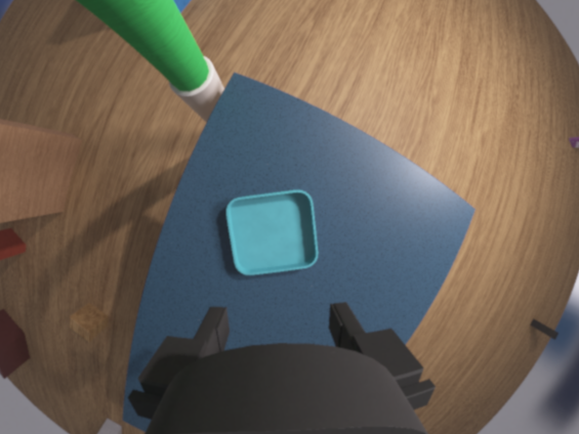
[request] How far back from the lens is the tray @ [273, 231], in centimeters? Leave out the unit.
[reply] 42.4
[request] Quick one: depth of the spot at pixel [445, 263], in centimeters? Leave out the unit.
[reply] 46.7
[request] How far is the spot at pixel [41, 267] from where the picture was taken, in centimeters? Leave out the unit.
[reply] 104.6
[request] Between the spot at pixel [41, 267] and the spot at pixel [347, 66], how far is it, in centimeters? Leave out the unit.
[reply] 243.9
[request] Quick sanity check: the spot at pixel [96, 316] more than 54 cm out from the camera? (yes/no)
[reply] yes
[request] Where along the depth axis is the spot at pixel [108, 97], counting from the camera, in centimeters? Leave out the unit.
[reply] 96.2
